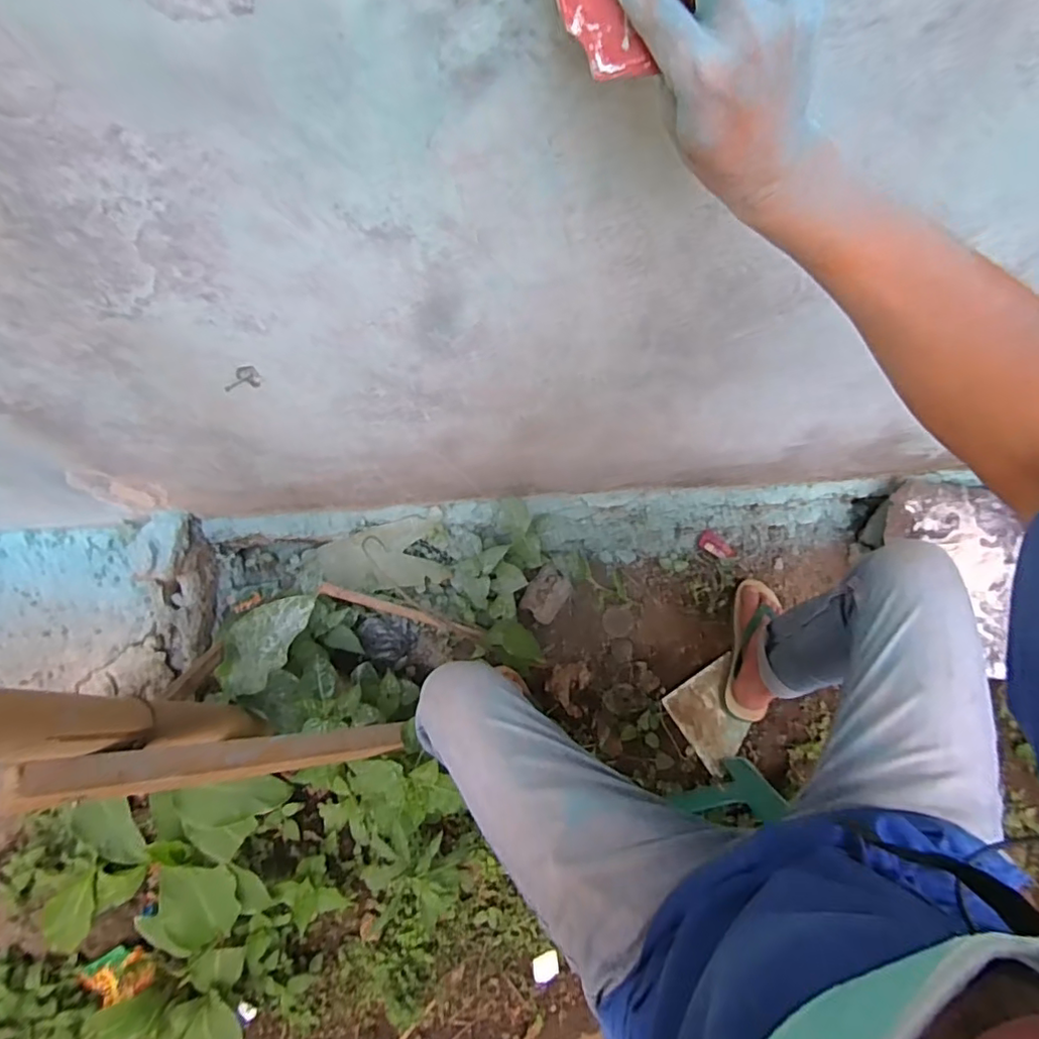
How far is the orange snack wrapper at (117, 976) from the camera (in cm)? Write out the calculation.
Opposite edges: (87, 990), (148, 953)
Actual size ≈ 11.7 cm
Size in pixels = sqrt((148 - 87)^2 + (990 - 953)^2) = 71 px
Focal length ≈ 580 px
Distance = focal length * actual size / size in pixels = 580 * 11.7 / 71 = 95.6 cm
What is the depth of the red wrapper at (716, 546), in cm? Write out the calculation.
Opposite edges: (699, 535), (734, 556)
Actual size ≈ 8.4 cm
Size in pixels = sqrt((734 - 699)^2 + (556 - 535)^2) = 41 px
Distance = focal length * actual size / size in pixels = 580 * 8.4 / 41 = 118.8 cm
